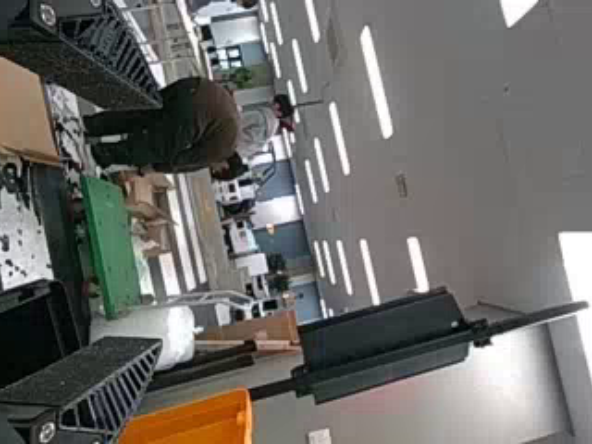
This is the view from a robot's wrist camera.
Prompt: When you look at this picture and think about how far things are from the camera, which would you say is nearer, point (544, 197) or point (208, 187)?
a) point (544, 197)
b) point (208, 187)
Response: a

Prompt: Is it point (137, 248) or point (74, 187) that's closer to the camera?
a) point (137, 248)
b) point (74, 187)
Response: b

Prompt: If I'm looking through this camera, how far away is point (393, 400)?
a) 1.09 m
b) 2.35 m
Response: b

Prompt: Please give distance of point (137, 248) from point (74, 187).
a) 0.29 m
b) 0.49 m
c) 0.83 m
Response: c

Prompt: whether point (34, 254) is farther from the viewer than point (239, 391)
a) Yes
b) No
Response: a

